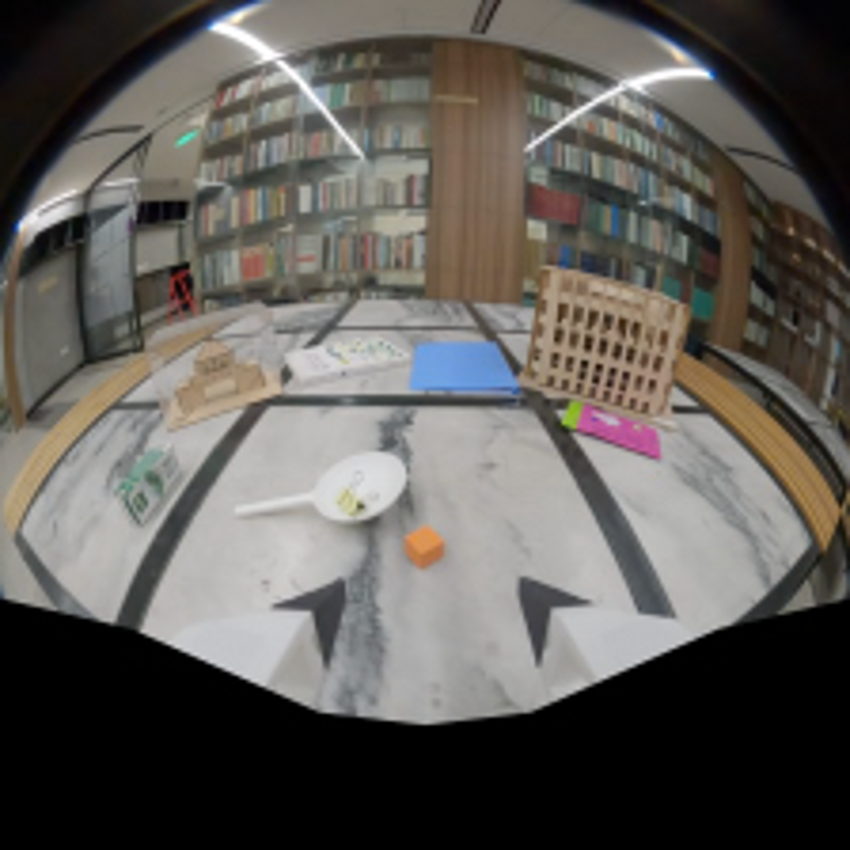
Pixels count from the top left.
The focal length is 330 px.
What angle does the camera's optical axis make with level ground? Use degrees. 31
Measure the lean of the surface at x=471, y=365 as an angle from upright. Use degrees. 89
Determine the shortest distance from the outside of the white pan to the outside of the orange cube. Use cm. 5.1
